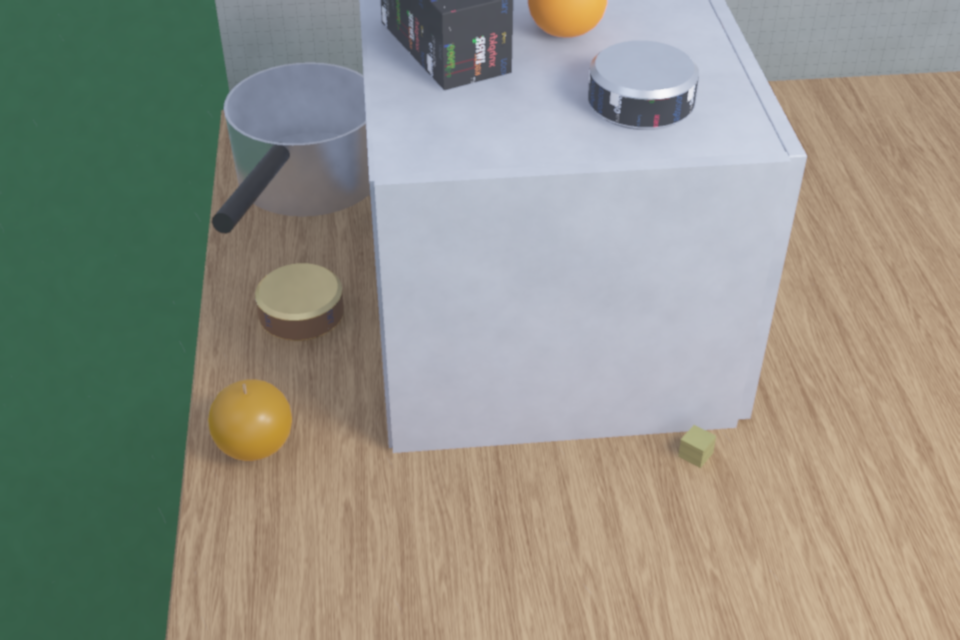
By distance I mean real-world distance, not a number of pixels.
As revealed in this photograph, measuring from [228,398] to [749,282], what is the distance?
1.470 ft

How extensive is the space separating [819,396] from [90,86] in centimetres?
209.5

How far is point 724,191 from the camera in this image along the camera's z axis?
92.3cm

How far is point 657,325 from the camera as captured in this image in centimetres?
100.9

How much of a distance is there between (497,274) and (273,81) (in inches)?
22.20

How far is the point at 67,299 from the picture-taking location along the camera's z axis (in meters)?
2.200

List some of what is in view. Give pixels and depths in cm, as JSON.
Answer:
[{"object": "block", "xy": [697, 446], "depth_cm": 105.7}]

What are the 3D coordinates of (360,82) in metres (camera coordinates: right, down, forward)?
(-0.136, -0.270, 1.385)

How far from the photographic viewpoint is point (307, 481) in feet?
3.466

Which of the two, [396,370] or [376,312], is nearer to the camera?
[396,370]

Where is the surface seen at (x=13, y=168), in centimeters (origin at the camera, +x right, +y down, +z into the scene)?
(-96.1, -31.2, 250.7)

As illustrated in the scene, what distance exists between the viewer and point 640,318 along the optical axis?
39.46 inches

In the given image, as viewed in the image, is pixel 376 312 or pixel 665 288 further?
pixel 376 312

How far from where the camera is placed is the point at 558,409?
1065 millimetres

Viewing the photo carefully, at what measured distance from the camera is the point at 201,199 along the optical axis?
2427 mm

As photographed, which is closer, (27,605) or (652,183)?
(652,183)

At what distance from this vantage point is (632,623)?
949 millimetres

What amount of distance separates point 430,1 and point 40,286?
1.497m
